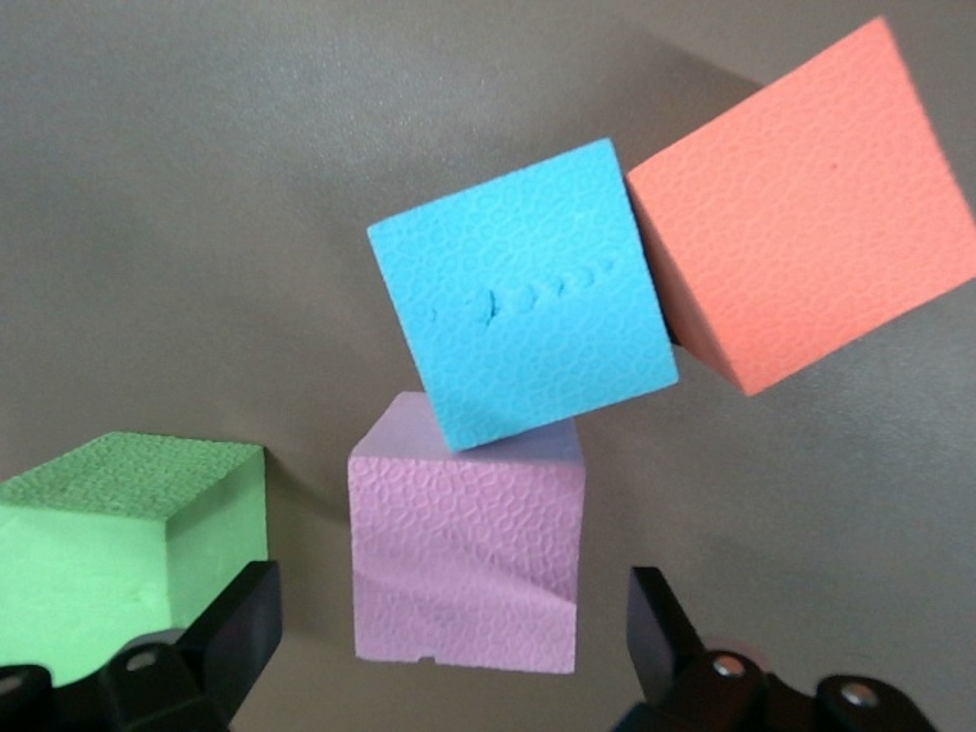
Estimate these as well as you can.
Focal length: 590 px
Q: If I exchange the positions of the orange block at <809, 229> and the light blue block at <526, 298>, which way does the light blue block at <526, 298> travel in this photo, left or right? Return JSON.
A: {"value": "right"}
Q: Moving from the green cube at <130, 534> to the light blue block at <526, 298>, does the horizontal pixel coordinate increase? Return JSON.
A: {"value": "yes"}
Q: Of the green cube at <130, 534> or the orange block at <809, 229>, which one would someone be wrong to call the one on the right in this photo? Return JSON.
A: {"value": "the green cube"}
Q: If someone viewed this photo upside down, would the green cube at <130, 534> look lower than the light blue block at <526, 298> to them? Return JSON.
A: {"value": "no"}
